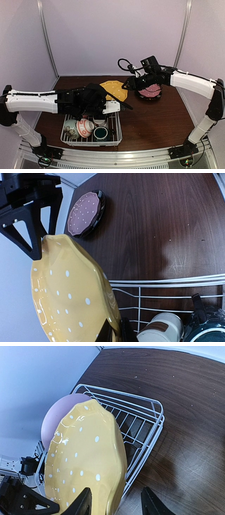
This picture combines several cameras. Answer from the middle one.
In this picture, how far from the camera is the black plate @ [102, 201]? 15.4 in
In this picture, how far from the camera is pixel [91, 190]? 20.0 in
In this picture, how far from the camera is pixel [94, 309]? 4.3 in
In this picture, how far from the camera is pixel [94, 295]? 4.2 in
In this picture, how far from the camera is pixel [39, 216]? 3.9 in
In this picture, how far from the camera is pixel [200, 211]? 8.3 in
